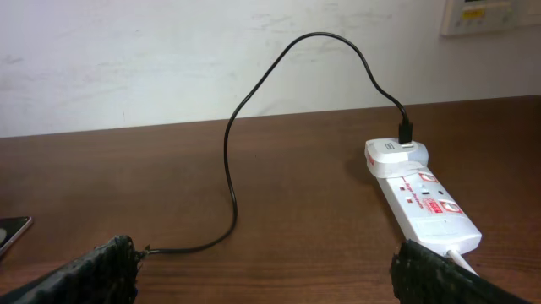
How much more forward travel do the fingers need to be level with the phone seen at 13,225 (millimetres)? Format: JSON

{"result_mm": 222}

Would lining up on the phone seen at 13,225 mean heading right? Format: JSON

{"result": false}

